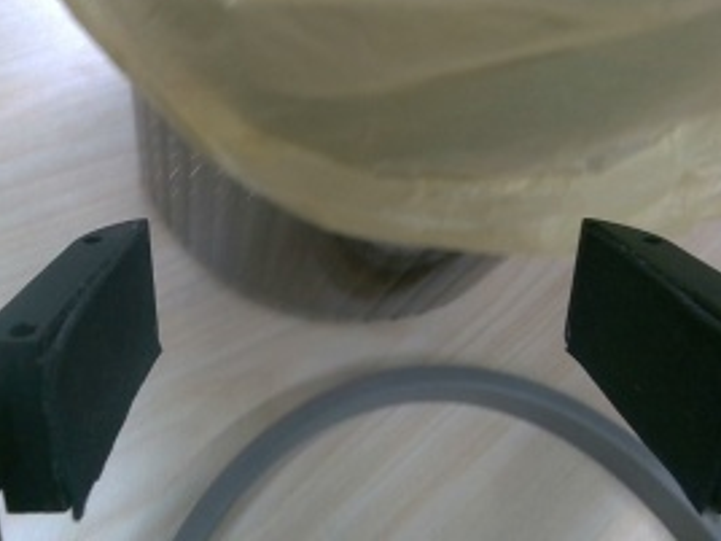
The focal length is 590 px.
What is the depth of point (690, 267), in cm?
8.2
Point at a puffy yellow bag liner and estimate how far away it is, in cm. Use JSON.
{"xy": [469, 68], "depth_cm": 11.0}
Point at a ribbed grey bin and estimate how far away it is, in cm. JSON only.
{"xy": [321, 275], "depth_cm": 19.4}
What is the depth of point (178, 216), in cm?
20.8
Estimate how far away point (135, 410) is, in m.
0.19
